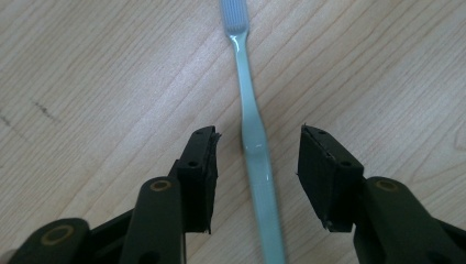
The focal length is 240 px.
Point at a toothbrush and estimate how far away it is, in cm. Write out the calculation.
Position in the image: (257, 158)
Endpoints: (242, 133), (264, 130)
Apparent size = sqrt((264 - 242)**2 + (133 - 130)**2) = 22 px
Physical size ~ 1.1 cm
Distance from the camera = focal length * physical size / apparent size = 240 * 1.1 / 22 = 12.0 cm
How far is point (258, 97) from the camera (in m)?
0.123
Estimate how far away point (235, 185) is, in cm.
13.4
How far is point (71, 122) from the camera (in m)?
0.130
